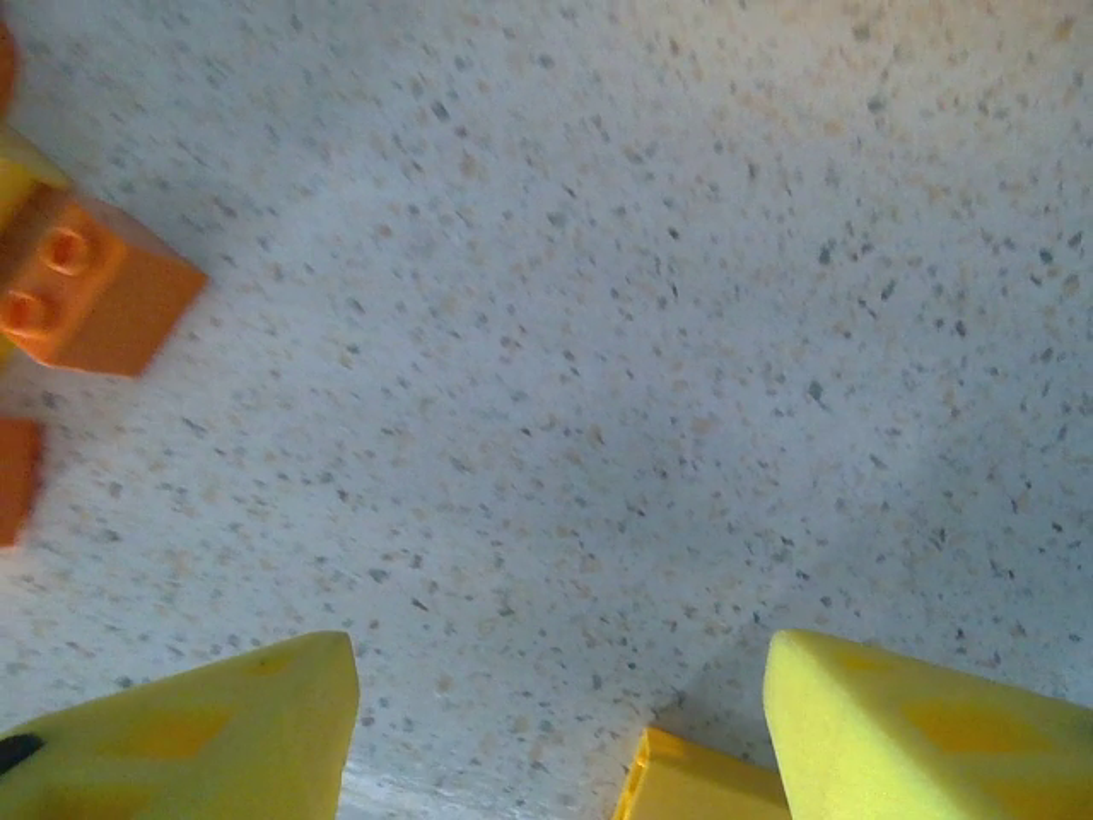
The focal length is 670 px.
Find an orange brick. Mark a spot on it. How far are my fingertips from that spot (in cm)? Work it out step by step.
Where the fingertips would meet: pixel (558, 665), depth ≈ 9.3 cm
Orange brick: pixel (21, 434), depth ≈ 16.3 cm
Ahead = object depth − fingertip depth = 16.3 − 9.3 = 7.0 cm
Right of the fingertips ≈ -13.2 cm
Down from the fingertips ≈ -3.0 cm
Distance = √(ahead² + right² + down²) = √(7.0² + (-13.2)² + (-3.0)²) = 15.2 cm
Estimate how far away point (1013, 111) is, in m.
0.150
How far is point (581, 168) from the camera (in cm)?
15.9
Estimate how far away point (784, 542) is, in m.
0.151
